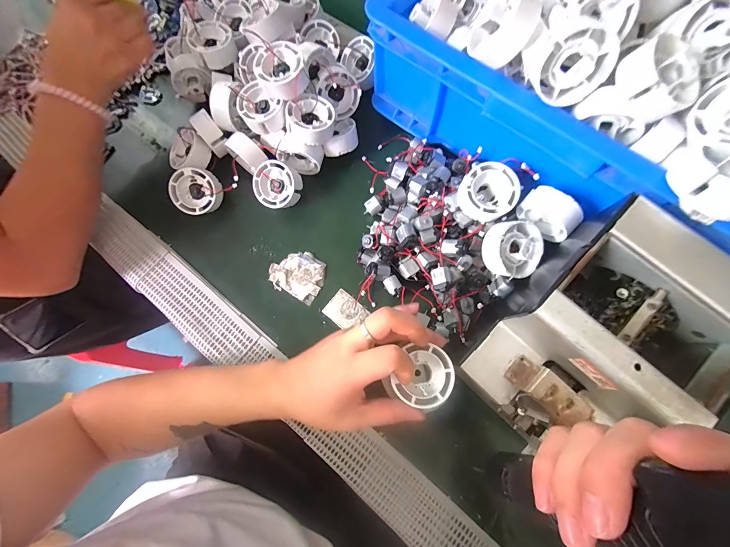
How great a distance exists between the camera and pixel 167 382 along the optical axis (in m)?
0.316

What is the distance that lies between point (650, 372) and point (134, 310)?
732 millimetres

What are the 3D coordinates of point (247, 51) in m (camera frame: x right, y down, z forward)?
(-0.134, -0.256, 0.363)

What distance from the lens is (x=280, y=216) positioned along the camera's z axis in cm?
41.3

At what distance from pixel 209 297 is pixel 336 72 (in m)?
0.303

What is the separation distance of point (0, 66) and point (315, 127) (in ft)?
1.698

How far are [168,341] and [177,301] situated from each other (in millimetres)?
465

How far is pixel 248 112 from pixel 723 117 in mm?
421

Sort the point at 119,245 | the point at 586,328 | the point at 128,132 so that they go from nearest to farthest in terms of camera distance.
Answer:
1. the point at 586,328
2. the point at 119,245
3. the point at 128,132

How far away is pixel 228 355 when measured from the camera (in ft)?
1.196

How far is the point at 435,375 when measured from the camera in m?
0.279

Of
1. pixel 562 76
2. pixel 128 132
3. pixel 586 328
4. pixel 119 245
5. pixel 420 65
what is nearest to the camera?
pixel 586 328

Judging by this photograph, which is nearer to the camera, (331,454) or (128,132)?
(331,454)

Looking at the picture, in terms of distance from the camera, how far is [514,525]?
12.05 inches

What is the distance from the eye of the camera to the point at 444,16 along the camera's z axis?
11.88 inches

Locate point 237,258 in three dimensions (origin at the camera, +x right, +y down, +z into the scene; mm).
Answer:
(-162, -20, 402)

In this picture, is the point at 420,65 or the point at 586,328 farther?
the point at 420,65

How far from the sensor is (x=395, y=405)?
0.266 meters

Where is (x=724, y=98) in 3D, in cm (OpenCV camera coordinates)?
(25.6, -12.5, 22.5)

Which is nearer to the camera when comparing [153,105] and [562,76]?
[562,76]

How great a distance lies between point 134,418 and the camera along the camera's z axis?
0.987ft

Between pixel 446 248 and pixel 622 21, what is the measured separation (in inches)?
8.58

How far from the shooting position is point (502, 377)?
27.3 centimetres
